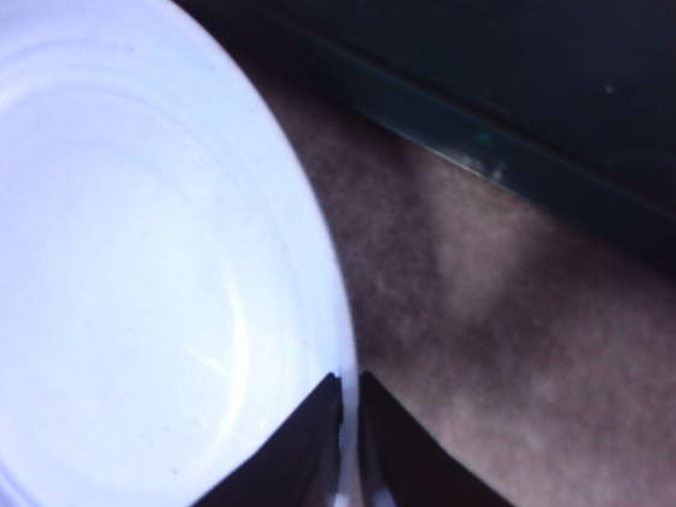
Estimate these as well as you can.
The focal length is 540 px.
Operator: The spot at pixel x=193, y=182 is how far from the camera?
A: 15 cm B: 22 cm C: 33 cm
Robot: A
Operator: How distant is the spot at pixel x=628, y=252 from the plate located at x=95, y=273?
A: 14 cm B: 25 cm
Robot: A
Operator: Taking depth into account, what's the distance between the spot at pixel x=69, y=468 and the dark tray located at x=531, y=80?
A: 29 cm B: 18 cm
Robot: B
